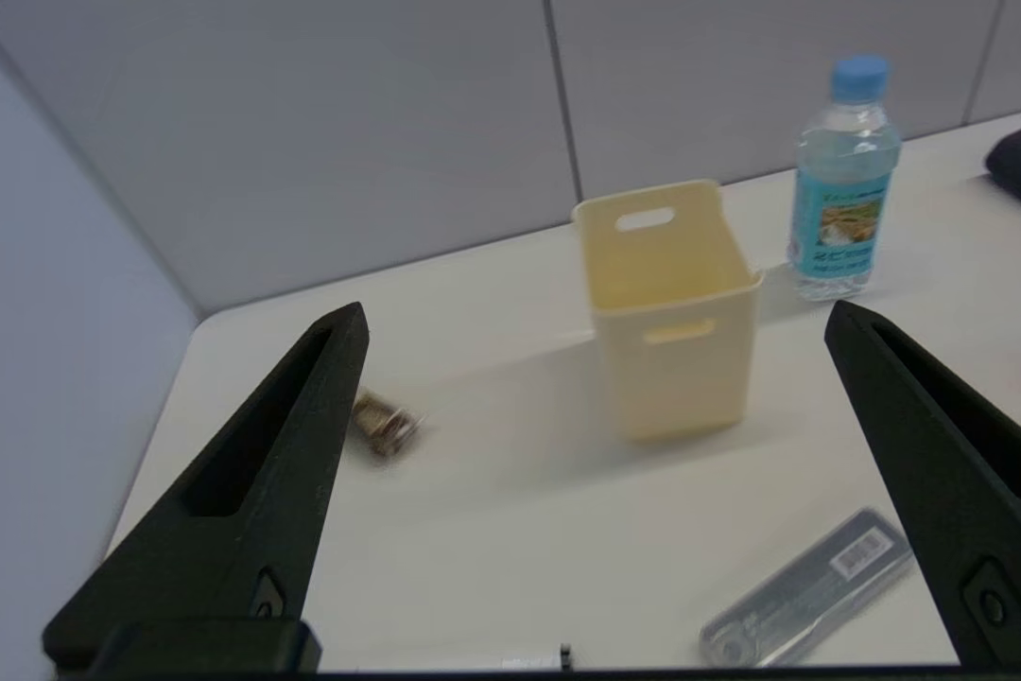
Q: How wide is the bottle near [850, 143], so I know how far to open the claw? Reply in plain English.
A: The estimated width of the bottle near [850, 143] is 6.0 cm.
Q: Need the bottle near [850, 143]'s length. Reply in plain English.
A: From one end to the other, the bottle near [850, 143] is roughly 17.7 cm.
